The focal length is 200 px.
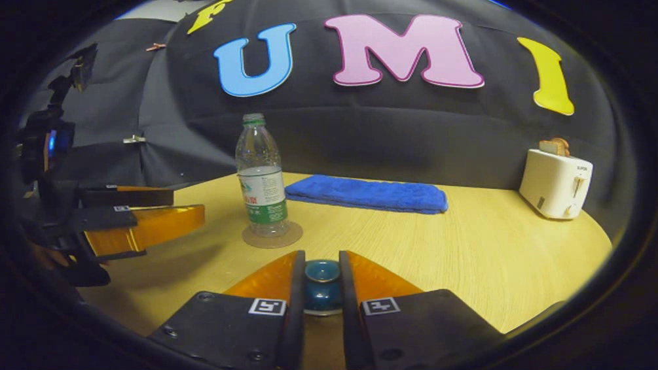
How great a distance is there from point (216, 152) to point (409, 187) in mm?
701

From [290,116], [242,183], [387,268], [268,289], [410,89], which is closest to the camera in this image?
[268,289]

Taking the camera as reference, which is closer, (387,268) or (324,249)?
(387,268)

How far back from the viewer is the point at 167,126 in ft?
1.898

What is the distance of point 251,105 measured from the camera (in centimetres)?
57.3

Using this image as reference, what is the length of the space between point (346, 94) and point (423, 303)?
20.22 inches

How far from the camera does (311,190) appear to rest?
44.1 centimetres

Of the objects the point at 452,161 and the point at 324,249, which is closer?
the point at 324,249

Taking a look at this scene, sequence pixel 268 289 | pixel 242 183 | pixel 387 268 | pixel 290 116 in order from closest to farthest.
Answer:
1. pixel 268 289
2. pixel 387 268
3. pixel 242 183
4. pixel 290 116

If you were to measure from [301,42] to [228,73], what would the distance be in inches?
11.29

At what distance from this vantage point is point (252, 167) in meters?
0.232

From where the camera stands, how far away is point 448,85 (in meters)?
0.344

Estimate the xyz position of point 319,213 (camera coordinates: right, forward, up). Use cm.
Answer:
(-1.7, 36.6, -6.0)

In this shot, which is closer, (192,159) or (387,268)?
(387,268)

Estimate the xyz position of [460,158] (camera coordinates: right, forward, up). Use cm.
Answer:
(34.9, 42.8, 8.1)

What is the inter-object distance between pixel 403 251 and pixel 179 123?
3.121ft

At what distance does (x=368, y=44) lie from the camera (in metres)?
0.358

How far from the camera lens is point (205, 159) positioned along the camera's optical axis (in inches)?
27.46

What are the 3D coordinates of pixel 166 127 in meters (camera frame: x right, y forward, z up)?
(-0.688, 0.576, 0.288)

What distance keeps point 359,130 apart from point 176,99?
2.636ft

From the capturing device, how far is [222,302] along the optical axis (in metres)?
0.058

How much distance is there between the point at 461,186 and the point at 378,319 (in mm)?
544

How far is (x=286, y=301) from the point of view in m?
0.073
